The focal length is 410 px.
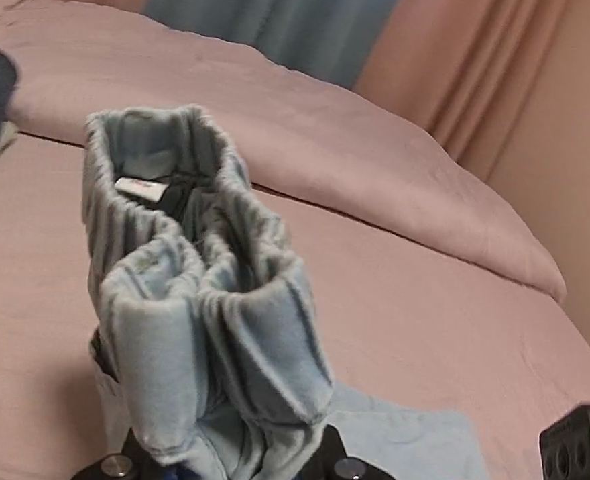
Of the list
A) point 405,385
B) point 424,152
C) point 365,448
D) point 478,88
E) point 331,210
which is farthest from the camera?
point 478,88

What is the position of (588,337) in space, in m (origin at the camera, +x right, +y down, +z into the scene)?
(0.961, 0.275, 1.055)

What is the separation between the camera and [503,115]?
1.49 m

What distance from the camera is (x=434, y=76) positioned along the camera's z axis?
1.40 m

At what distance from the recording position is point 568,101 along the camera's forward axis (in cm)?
127.9

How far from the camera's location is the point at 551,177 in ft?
4.34

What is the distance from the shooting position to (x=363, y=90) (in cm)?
138.7

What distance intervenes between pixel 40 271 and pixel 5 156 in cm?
22.7

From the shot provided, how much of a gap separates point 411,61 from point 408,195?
2.967 ft

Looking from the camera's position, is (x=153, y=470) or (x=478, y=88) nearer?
(x=153, y=470)

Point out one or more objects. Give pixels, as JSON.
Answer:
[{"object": "rolled pink duvet", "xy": [239, 102]}]

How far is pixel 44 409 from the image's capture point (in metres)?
0.20

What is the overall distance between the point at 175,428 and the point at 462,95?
162.8 cm

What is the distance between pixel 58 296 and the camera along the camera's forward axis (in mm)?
285

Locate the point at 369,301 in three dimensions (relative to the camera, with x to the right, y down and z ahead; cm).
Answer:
(9.0, 7.2, 48.7)

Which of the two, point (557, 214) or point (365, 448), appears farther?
point (557, 214)

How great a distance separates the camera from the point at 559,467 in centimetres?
16.4

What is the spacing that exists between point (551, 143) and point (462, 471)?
1.46 metres
